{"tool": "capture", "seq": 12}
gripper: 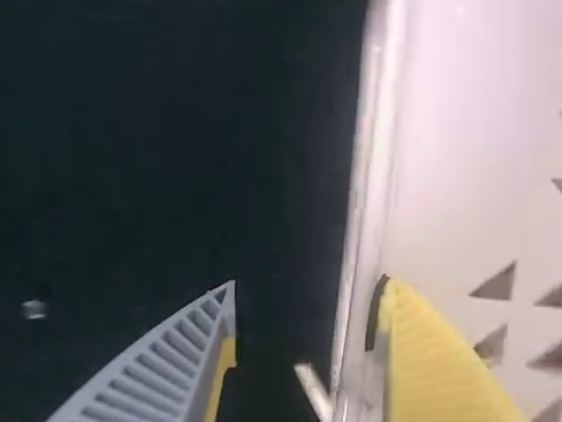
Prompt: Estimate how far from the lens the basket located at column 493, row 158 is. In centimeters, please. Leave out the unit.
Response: 13.0

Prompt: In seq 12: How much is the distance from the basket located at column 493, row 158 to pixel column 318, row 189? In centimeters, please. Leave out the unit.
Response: 5.9

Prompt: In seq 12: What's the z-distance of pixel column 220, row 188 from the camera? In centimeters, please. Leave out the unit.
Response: 17.1

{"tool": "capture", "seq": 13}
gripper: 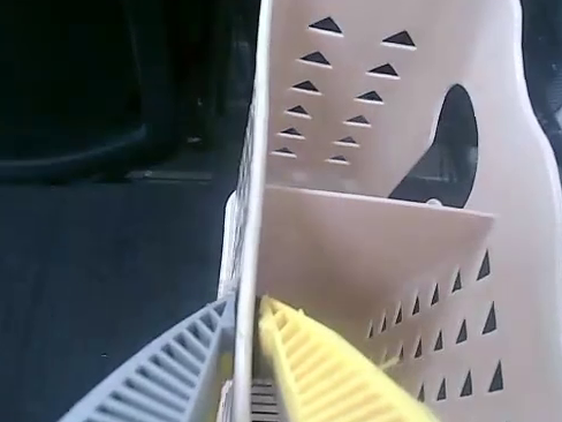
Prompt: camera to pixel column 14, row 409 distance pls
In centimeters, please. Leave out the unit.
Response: 25.1

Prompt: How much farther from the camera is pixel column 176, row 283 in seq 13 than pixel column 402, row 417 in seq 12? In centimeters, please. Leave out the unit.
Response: 20.6

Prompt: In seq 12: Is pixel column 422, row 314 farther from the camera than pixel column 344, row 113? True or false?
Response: false

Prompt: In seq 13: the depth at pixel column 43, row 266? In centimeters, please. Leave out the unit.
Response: 29.2

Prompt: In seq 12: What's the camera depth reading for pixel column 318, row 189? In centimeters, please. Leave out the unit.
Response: 17.2

